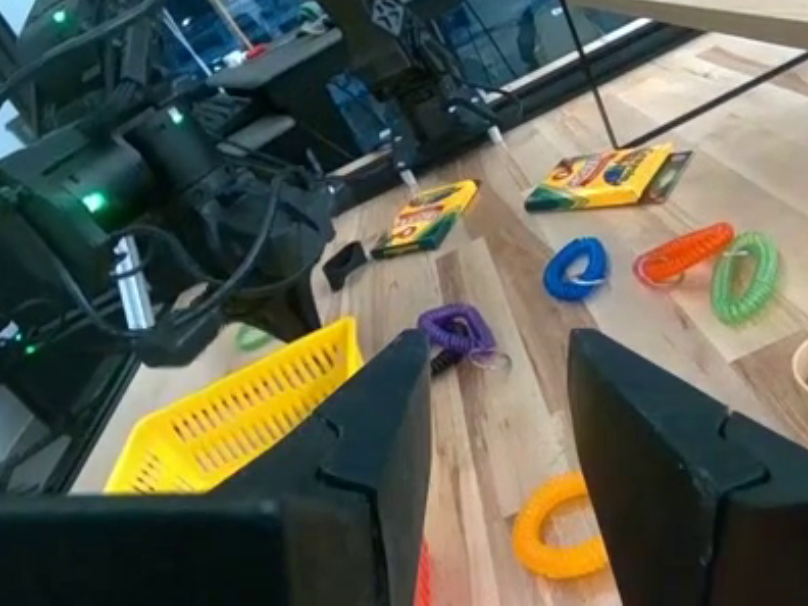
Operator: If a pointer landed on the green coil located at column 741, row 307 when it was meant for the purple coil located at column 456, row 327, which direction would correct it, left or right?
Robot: left
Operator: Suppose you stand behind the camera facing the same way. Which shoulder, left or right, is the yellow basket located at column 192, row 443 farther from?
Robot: right
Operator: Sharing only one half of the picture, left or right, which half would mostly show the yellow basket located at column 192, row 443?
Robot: left
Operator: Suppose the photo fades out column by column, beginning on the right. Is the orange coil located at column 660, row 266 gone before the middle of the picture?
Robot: yes
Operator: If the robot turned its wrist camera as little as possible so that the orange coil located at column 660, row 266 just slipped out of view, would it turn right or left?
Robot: left
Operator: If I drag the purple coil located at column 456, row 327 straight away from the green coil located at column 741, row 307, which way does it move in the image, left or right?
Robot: left
